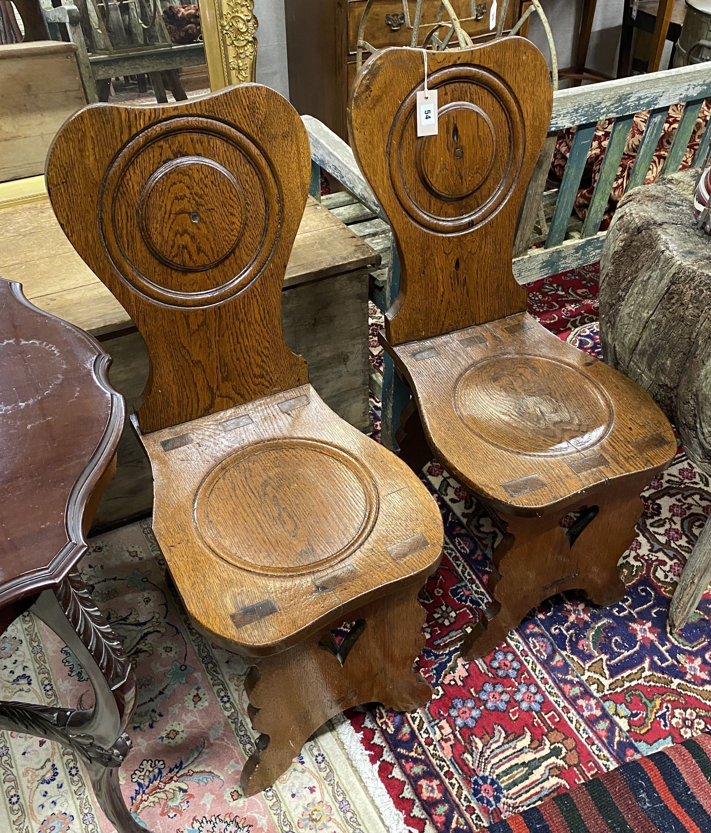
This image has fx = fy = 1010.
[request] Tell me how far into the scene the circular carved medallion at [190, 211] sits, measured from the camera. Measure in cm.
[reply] Looks like 142.5 centimetres.
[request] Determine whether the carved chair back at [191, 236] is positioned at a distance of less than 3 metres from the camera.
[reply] Yes
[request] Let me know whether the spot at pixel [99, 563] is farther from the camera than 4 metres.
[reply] No
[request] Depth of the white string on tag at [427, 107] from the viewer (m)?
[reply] Approximately 1.509 metres.
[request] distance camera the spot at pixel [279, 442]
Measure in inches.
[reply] The camera is 60.1 inches from the spot at pixel [279, 442].
